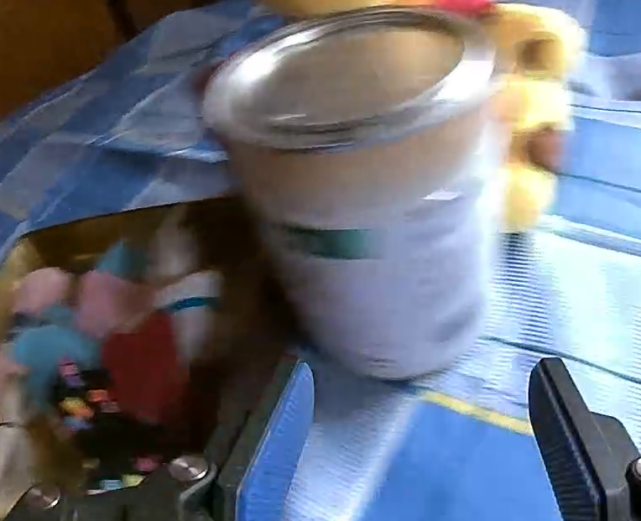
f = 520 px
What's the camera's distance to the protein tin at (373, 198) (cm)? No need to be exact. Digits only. 19
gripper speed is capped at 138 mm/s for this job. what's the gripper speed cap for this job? the gripper speed is capped at 138 mm/s.
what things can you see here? there's a can with a shiny metal rim, something yellow and plush-looking behind it, a box of colourful soft-looking items, and the gripper's jaws.
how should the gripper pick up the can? close the jaws around its sides with a gentle, even squeeze so it stays upright and doesn't dent.
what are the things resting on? a blue and white patterned covering
